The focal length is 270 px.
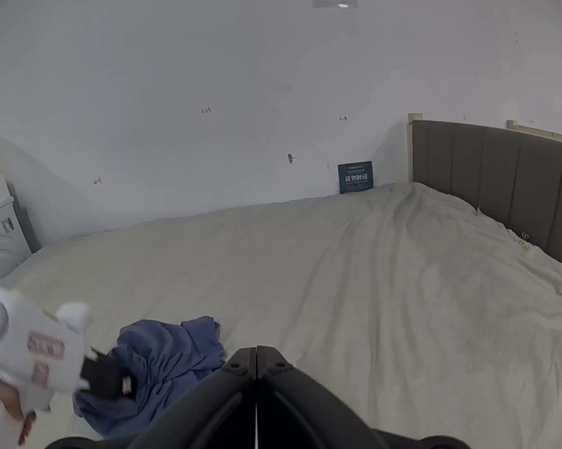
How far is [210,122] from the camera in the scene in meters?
1.111

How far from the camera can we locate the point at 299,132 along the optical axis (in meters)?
1.167

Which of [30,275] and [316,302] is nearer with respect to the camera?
[316,302]

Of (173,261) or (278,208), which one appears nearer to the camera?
(173,261)

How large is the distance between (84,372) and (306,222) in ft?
2.522

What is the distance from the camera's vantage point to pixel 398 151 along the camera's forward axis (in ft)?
4.047

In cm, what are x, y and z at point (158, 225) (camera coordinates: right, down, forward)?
(-54.1, 0.0, 109.0)

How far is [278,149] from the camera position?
1.186 meters

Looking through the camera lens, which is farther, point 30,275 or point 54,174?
point 54,174

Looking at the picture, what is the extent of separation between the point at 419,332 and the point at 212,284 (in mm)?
458

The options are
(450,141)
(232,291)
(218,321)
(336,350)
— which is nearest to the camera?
(336,350)

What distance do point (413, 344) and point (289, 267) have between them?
0.340 m

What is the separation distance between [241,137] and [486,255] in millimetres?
1026

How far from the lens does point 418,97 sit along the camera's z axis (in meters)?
1.142

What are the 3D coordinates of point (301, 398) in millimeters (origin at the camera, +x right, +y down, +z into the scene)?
(7, 52, 69)

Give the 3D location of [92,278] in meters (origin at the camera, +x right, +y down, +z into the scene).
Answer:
(-0.600, 0.166, 0.697)

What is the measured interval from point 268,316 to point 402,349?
250 mm

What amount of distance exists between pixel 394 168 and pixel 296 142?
515mm

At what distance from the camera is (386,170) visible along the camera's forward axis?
1.262 metres

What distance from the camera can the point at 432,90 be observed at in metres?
1.131

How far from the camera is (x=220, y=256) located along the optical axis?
0.735 m

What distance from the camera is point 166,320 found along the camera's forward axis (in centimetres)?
49.5

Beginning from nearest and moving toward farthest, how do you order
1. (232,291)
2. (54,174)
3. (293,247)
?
(232,291), (293,247), (54,174)
